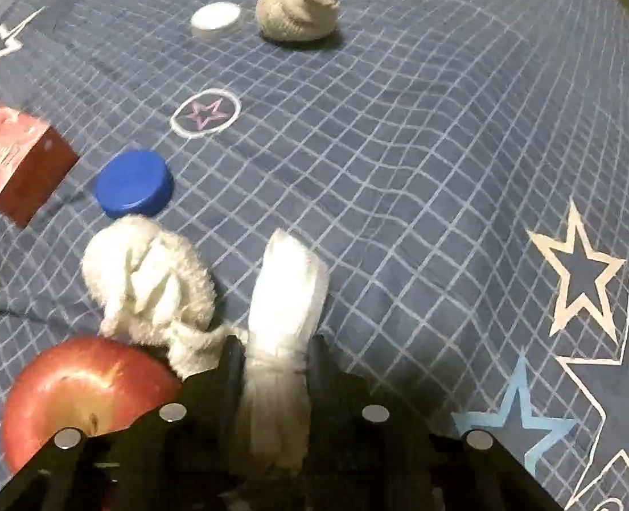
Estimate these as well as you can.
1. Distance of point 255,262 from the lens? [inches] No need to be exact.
6 in
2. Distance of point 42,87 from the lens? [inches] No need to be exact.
8 in
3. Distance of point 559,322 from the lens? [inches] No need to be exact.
6 in
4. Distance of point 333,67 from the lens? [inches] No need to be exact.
8 in
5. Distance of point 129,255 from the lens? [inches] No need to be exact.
5 in
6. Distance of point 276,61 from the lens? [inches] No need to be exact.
8 in
